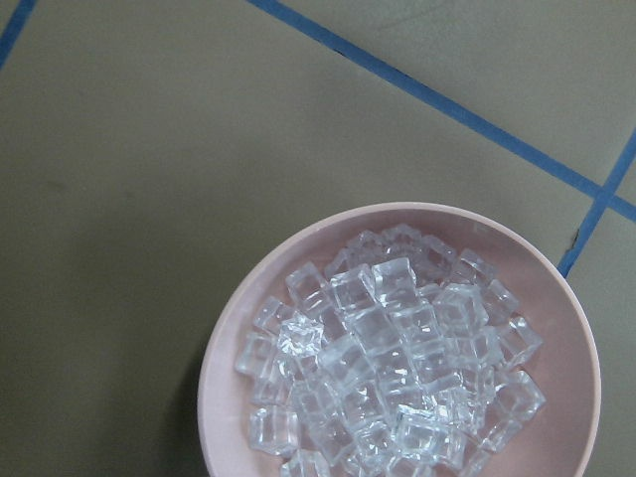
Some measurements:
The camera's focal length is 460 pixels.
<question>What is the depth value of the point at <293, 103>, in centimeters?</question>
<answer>The point at <293, 103> lies at roughly 31.1cm from the camera.</answer>
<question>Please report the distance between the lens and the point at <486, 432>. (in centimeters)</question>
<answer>From the viewpoint of this photo, the point at <486, 432> is 27.5cm away.</answer>
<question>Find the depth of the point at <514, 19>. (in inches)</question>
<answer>The camera is separated from the point at <514, 19> by 12.4in.</answer>
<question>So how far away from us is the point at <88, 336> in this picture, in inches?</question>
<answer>In camera coordinates, the point at <88, 336> has a depth of 12.4in.</answer>
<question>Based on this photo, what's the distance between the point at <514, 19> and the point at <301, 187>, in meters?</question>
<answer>A straight line from the point at <514, 19> to the point at <301, 187> would be 0.186m long.</answer>
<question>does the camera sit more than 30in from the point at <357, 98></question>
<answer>No</answer>
